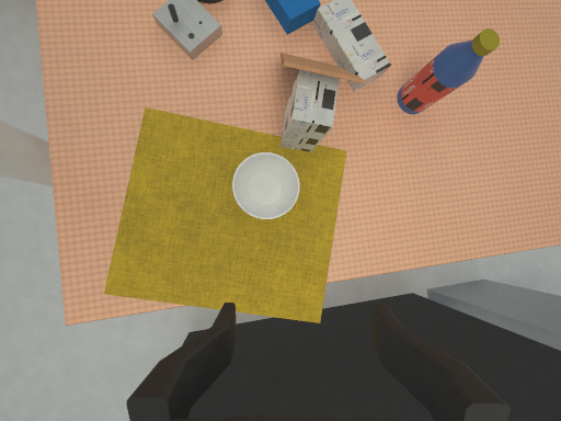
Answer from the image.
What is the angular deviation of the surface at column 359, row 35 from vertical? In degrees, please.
90°.
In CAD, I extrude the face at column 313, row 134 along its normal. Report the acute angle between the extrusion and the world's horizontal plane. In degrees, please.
0°.
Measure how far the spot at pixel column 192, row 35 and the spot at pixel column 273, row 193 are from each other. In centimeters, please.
30 cm.
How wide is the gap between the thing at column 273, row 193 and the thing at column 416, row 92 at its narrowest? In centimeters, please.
25 cm.
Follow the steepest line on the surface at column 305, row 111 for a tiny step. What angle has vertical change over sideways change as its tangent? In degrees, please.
0°.
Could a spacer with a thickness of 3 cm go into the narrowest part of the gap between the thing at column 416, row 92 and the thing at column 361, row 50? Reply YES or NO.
YES.
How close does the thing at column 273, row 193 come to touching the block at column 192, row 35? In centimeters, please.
20 cm.
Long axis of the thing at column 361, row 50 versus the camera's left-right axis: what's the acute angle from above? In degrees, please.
58°.
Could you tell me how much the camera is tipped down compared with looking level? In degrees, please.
82°.
